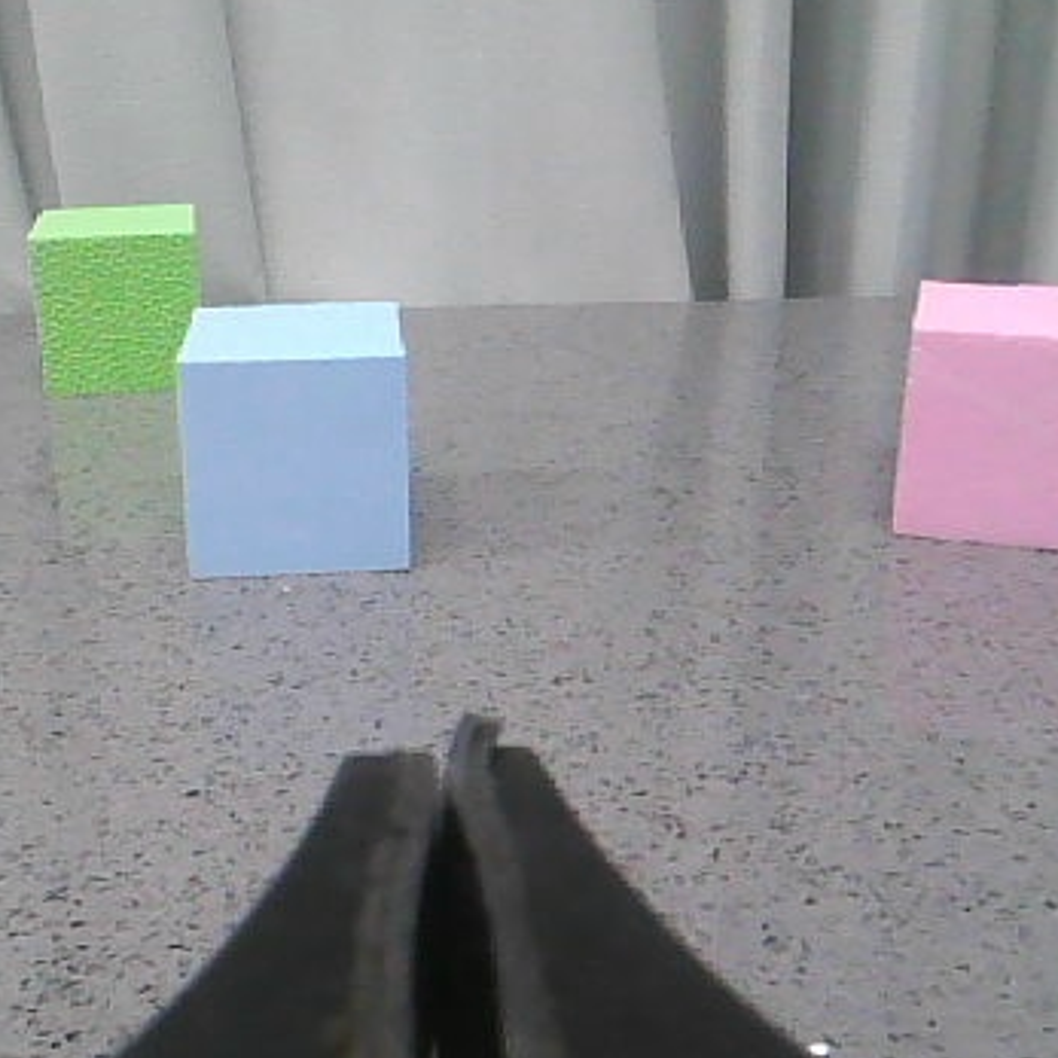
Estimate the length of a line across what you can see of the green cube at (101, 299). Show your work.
True size ≈ 5.9 cm
Endpoints: (38, 303), (199, 295)
Size in the image = √((199 − 38)² + (303 − 295)²) = 161 px
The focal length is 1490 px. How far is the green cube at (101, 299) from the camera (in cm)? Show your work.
Depth = focal length × true size / size in the image = 1490 × 5.9 / 161 = 54.6 cm
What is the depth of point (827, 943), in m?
0.256
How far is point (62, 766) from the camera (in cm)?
31.6
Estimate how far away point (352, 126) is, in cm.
67.5
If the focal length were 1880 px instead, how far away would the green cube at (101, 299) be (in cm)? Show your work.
Depth = focal length × true size / size in the image = 1880 × 5.9 / 161 = 68.9 cm
